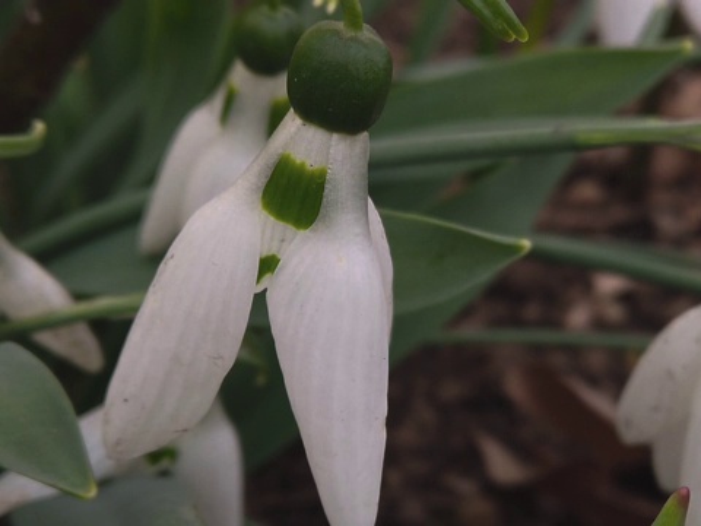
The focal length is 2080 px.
Between the green leaf at column 527, row 86 and the white petal at column 186, row 328, which is further from where the shot was taken?
green leaf
Figure out whether the green seed pod at column 339, row 78 or the white flower at column 211, row 152 is nearer the camera.
green seed pod
